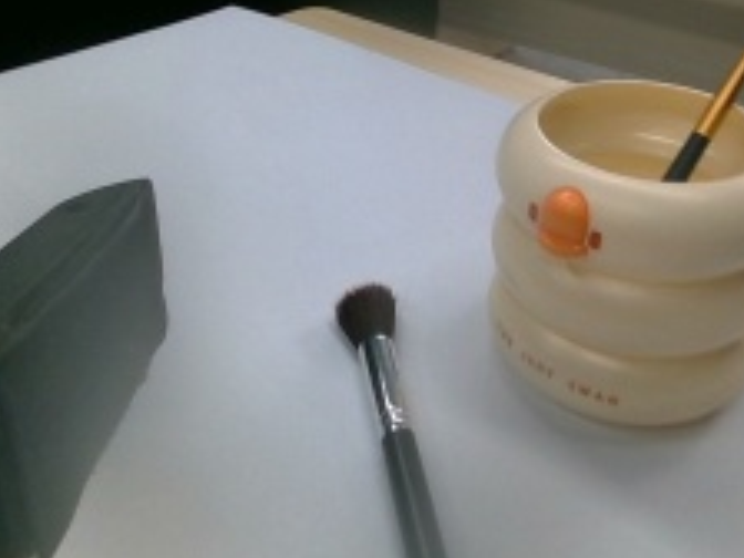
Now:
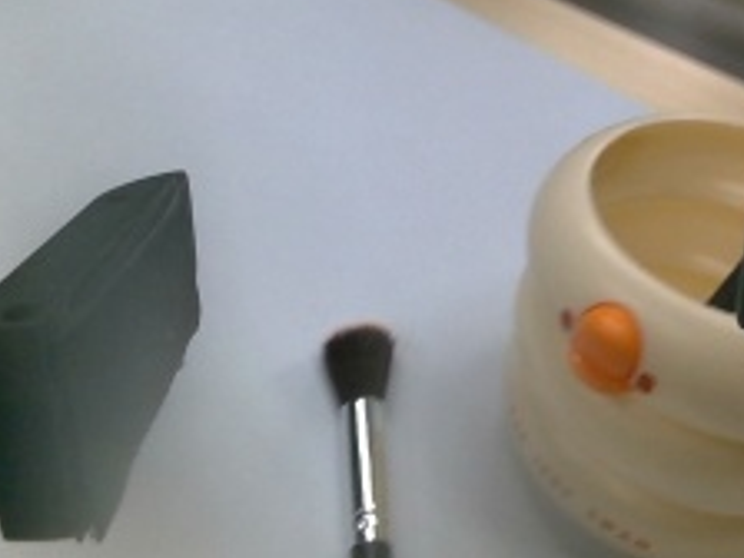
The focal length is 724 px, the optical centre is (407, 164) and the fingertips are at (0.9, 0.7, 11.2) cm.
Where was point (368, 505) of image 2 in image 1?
[390, 407]
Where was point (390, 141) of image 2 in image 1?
[369, 164]
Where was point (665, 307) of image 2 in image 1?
[604, 184]
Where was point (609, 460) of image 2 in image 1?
[579, 327]
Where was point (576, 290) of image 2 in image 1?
[537, 191]
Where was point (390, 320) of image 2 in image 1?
[390, 283]
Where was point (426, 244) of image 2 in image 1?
[411, 234]
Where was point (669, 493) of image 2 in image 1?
[629, 345]
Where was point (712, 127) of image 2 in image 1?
[633, 89]
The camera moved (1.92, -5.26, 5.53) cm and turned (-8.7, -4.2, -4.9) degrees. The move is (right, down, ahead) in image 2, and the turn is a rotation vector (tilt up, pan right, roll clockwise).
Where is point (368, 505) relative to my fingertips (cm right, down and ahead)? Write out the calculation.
Match in image 1: (390, 407)
Lens distortion: small
Without the rotation = (390, 407) rotated by (8.7, 4.2, 4.9) degrees = (427, 290)
Disparity in y = 290 - 505 = -215 px
Pixels from centre = 290 - 164 = 126 px
Depth = (focal length * move down - pixels from centre * move ahead) / disparity = (724 * (-5.26) - 126 * 5.53) / (-215) = (-3808.24 - 696.78) / (-215) = -4505.02 / (-215) = 21.0 cm
Right of the camera = (x - centre x) * depth / focal length = (368 - 407) * 21.0 / 724 = -1.1 cm
Down from the camera = (y - centre y) * depth / focal length = (505 - 164) * 21.0 / 724 = 9.9 cm
From the fingertips = (right, down, depth) - fingertips = (-1.1, 9.9, 21.0) - (0.9, 0.7, 11.2) = (-2.0, 9.2, 9.8) cm
Between the fingers? no
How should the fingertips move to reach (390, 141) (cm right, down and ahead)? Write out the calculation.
Match in image 1: (369, 164)
Lens distortion: small
Without the rotation = (369, 164) rotated by (8.7, 4.2, 4.9) degrees = (427, 52)
Disparity in y = 52 - 141 = -89 px
Pixels from centre = 52 - 164 = -112 px
Depth = (focal length * move down - pixels from centre * move ahead) / disparity = (724 * (-5.26) - (-112) * 5.53) / (-89) = (-3808.24 - (-619.36)) / (-89) = -3188.88 / (-89) = 35.8 cm
Right of the camera = (x - centre x) * depth / focal length = (390 - 407) * 35.8 / 724 = -0.8 cm
Down from the camera = (y - centre y) * depth / focal length = (141 - 164) * 35.8 / 724 = -1.1 cm
From the fingertips = (right, down, depth) - fingertips = (-0.8, -1.1, 35.8) - (0.9, 0.7, 11.2) = (-1.7, -1.8, 24.6) cm
Between the fingers? no
